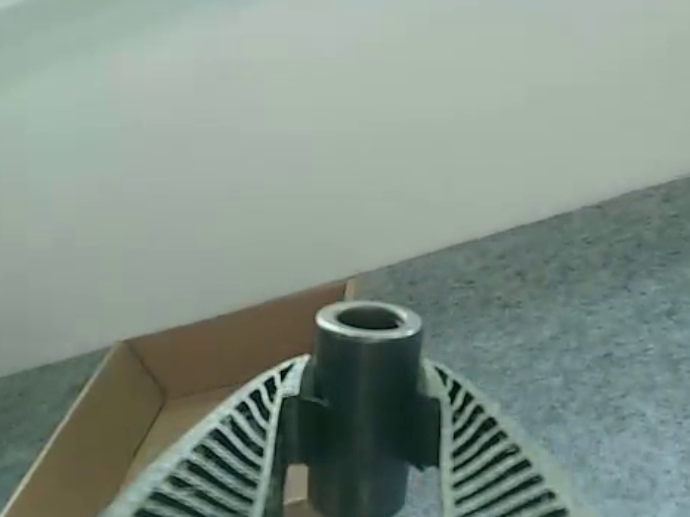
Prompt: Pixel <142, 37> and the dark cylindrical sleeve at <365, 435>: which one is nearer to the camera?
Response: dark cylindrical sleeve at <365, 435>

